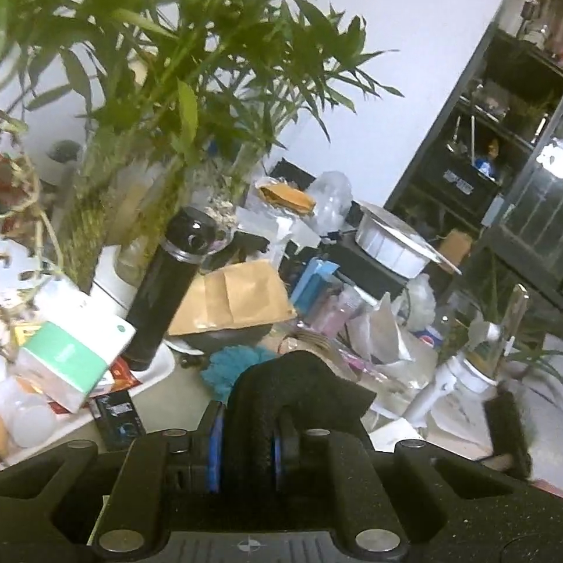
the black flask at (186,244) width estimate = 5.5 centimeters
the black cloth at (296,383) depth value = 13.1 centimeters
